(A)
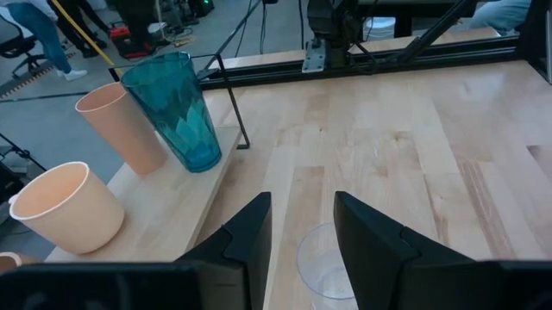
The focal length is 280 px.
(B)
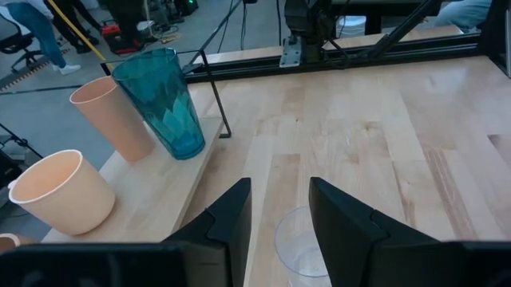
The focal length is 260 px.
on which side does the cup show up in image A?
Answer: Left
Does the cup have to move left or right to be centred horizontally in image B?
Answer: Right
